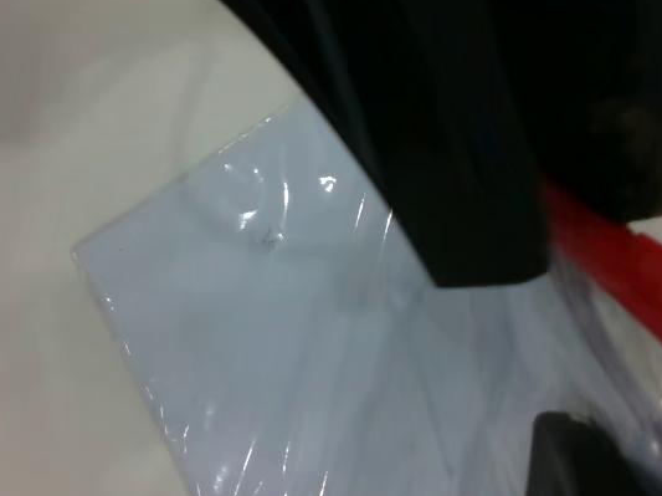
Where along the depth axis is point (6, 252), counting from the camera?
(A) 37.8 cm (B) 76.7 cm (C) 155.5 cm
A

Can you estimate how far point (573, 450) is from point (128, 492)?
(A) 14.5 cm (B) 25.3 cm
B

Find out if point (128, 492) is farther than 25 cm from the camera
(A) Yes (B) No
A

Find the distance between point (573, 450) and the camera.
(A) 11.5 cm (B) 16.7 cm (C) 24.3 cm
A

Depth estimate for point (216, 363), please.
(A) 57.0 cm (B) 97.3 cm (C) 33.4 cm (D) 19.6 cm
C

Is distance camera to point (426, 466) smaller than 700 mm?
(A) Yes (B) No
A

